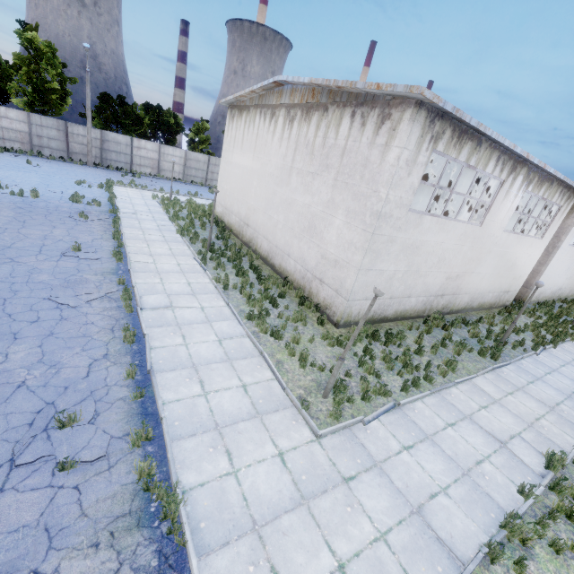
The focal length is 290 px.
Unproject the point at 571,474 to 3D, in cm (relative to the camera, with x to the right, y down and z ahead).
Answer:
(739, 487, 745)

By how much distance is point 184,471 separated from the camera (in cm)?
523

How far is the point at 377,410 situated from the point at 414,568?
3381 millimetres

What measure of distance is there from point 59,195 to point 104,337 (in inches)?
642

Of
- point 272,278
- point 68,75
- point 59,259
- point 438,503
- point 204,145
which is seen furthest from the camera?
point 68,75

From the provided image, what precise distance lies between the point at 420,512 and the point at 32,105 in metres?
41.4

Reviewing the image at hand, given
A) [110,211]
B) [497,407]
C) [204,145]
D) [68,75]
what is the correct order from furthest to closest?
[68,75] → [204,145] → [110,211] → [497,407]

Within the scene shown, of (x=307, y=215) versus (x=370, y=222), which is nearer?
(x=370, y=222)

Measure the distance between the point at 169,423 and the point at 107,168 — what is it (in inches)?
1353

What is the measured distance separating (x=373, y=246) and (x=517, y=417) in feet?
23.2

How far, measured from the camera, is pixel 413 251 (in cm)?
1160

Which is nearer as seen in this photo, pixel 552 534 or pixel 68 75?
pixel 552 534

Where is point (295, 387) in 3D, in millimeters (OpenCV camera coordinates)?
(235, 2755, 7906)

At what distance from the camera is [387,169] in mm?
9352

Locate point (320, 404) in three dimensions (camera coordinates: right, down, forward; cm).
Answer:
(89, 308, 756)

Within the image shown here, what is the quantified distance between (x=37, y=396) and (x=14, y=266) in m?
6.60

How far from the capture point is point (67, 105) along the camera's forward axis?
103ft

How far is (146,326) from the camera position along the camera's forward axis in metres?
8.73

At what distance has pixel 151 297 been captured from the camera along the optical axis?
1019 centimetres

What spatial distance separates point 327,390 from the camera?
765 centimetres

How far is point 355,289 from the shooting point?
35.6 ft

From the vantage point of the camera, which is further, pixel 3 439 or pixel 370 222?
pixel 370 222

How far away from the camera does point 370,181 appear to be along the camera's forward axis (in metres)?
9.91
